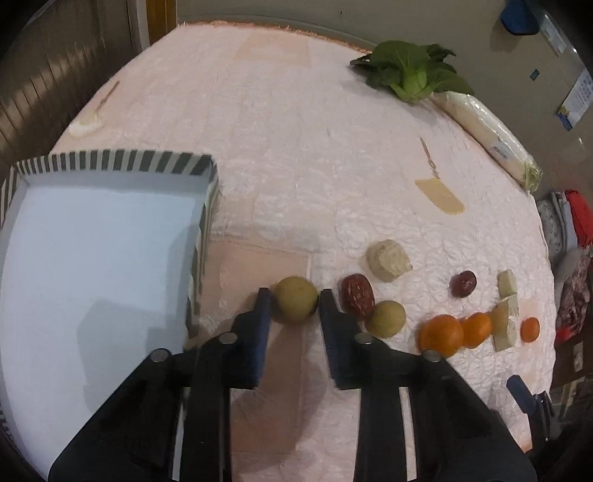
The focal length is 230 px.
**Question:** Where along the depth axis is pixel (340, 256), counting from the camera in centimetres? Answer in a sentence.
**Answer:** It's roughly 15 centimeters from the lens.

**Question:** Where along the depth axis is the striped-rim tray @ (111, 160), counting from the camera in centimetres? Answer in a sentence.
**Answer:** It's roughly 10 centimeters from the lens.

**Question:** Where along the depth axis is pixel (388, 60), counting from the camera in centimetres? Answer in a sentence.
**Answer:** It's roughly 20 centimeters from the lens.

**Question:** Where along the depth axis is pixel (216, 299), counting from the camera in centimetres? Answer in a sentence.
**Answer:** It's roughly 12 centimeters from the lens.

**Question:** Where along the depth axis is pixel (106, 280), counting from the camera in centimetres? Answer in a sentence.
**Answer:** It's roughly 11 centimeters from the lens.

**Question:** Where along the depth axis is pixel (252, 280), counting from the camera in centimetres? Answer in a sentence.
**Answer:** It's roughly 13 centimeters from the lens.

